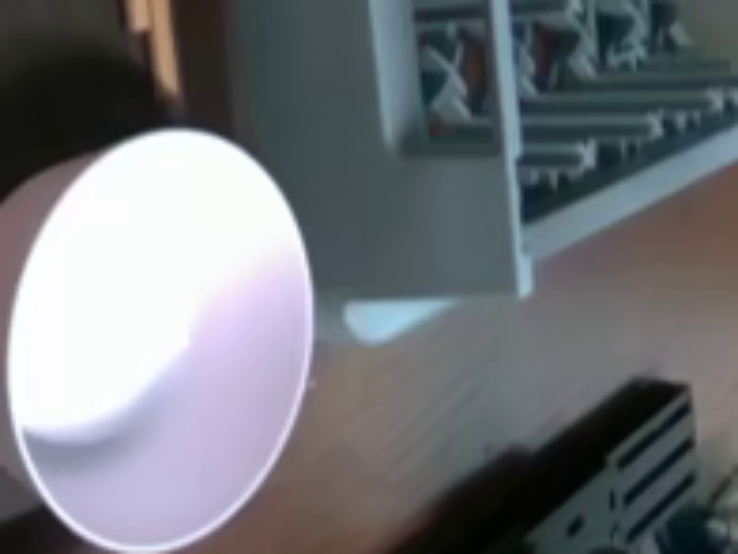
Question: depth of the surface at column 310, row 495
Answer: 47.1 cm.

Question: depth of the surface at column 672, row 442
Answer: 66.6 cm.

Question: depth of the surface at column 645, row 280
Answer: 67.9 cm.

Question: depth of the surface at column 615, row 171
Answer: 59.7 cm.

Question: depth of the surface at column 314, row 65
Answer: 40.7 cm.

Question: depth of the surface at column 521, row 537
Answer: 55.1 cm.

